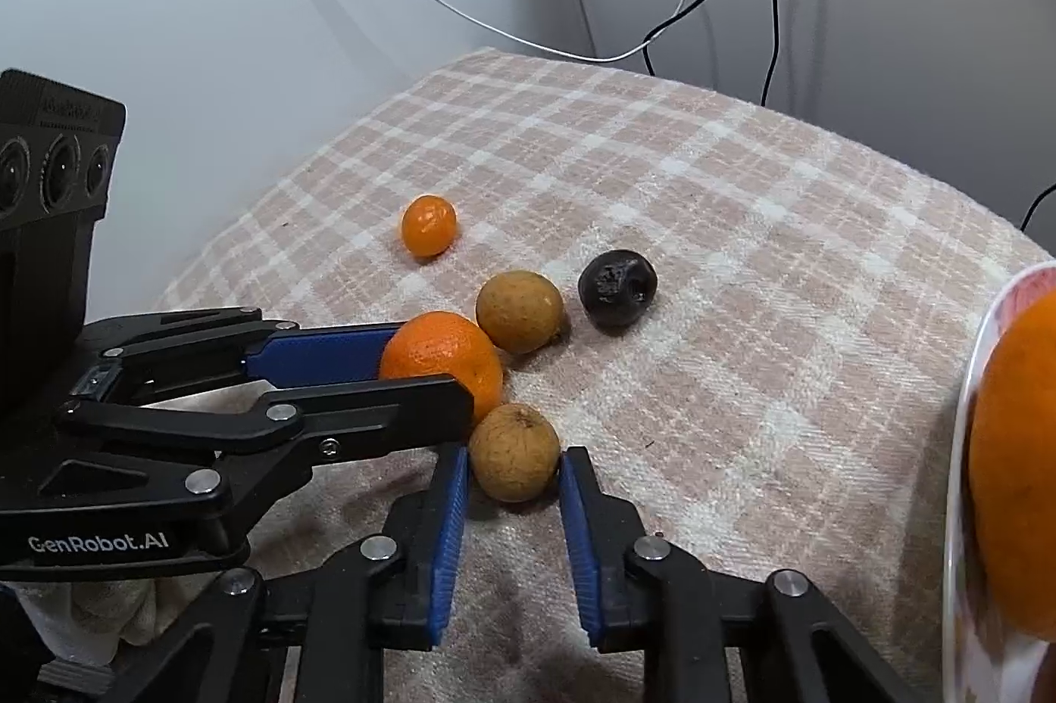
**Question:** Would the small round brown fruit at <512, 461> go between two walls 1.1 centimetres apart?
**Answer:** no

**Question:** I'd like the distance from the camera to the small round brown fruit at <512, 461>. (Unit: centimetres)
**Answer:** approx. 11.7 centimetres

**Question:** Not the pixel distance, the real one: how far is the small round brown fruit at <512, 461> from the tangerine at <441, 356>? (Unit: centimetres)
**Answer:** approx. 3.5 centimetres

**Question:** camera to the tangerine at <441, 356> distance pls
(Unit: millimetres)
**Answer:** approx. 128 millimetres

